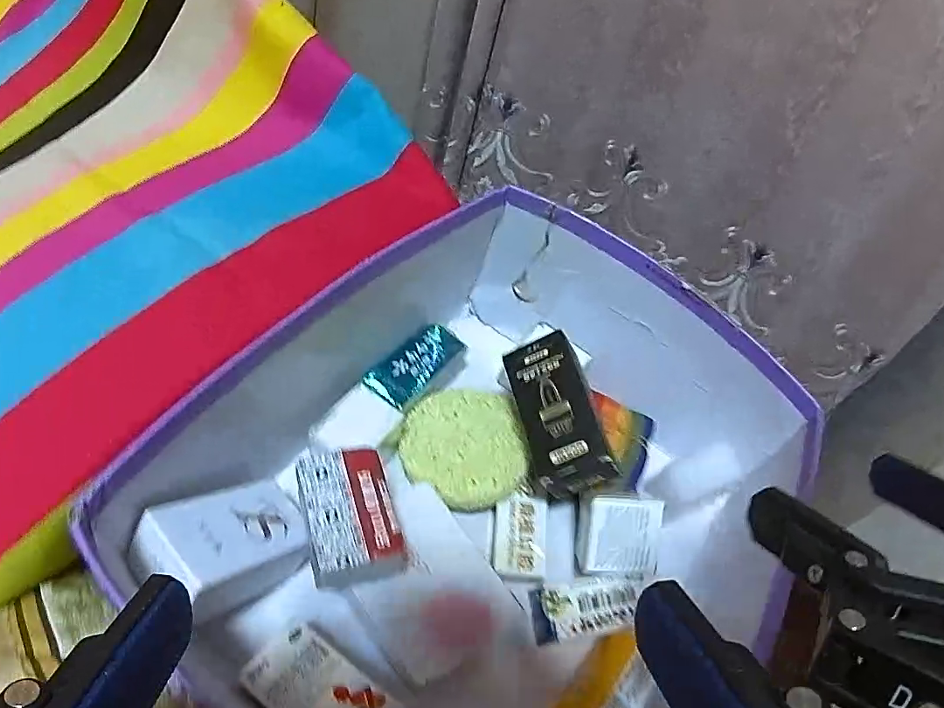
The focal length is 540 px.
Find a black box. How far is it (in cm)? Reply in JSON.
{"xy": [573, 461], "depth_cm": 27.1}
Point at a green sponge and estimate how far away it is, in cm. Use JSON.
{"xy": [461, 437], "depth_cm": 31.1}
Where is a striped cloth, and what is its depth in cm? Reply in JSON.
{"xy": [53, 189], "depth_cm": 27.2}
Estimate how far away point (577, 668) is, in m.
0.267
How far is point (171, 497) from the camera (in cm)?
21.6
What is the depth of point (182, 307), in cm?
22.9
